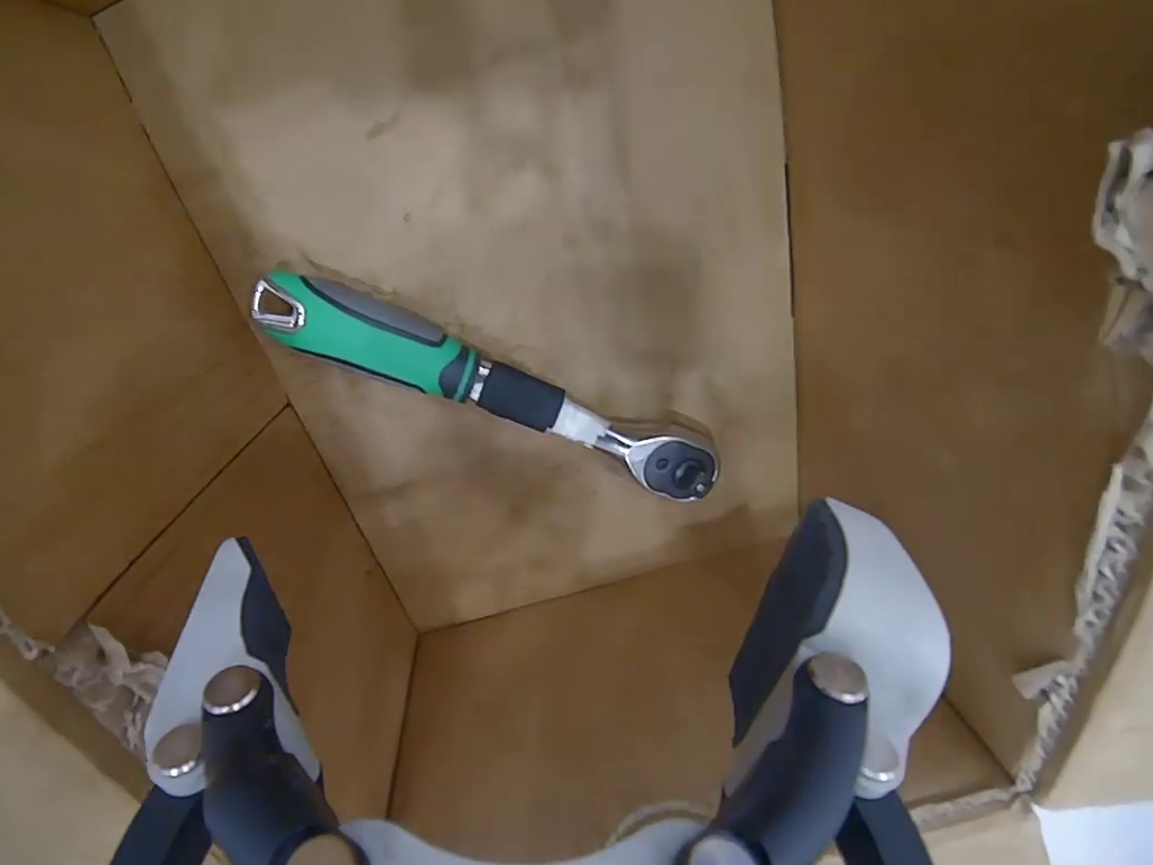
**How wide do my fingers need to spread to hold the green handle?
1. 9.8 centimeters
2. 1.5 centimeters
3. 2.8 centimeters
4. 5.3 centimeters**
3. 2.8 centimeters

**How far does the green handle extend at its longest?
1. 18.1 centimeters
2. 38.3 centimeters
3. 8.5 centimeters**
3. 8.5 centimeters

